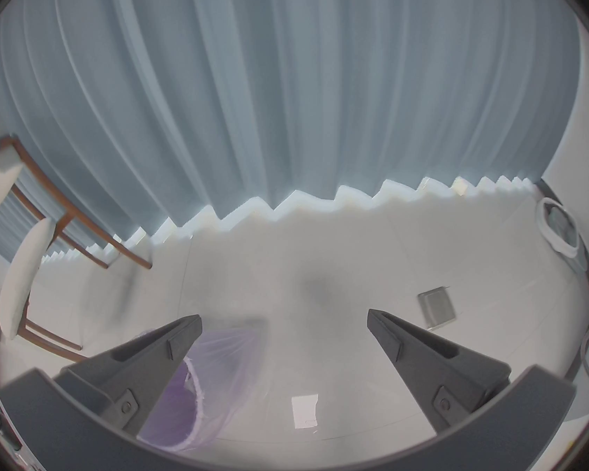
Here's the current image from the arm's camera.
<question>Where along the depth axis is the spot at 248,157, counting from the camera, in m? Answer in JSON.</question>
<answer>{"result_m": 0.556}</answer>
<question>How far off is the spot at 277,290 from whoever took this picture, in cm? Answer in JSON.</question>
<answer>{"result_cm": 54.7}</answer>
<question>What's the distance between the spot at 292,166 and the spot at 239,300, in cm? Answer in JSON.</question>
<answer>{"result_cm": 49.7}</answer>
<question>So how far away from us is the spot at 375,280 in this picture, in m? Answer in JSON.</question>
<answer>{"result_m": 0.532}</answer>
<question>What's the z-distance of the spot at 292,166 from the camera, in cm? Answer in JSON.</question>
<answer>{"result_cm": 63.5}</answer>
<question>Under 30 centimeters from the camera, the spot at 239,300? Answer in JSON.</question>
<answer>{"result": false}</answer>
